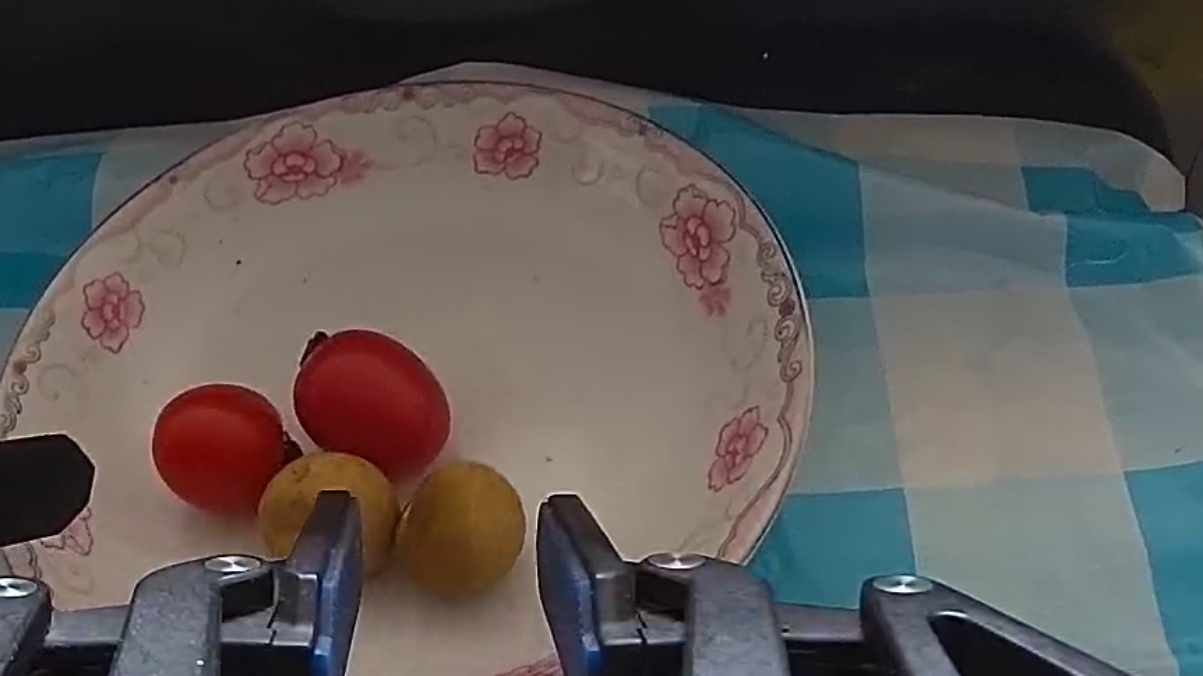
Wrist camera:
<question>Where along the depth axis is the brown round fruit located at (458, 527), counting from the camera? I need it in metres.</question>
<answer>0.185 metres</answer>
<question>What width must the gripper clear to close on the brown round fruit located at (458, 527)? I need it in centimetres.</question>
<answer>2.2 centimetres</answer>
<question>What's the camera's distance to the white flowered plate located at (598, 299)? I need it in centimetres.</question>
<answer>24.1 centimetres</answer>
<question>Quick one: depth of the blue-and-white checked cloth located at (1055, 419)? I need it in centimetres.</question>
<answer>20.4 centimetres</answer>
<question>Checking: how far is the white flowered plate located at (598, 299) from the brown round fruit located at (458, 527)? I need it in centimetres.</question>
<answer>7.6 centimetres</answer>
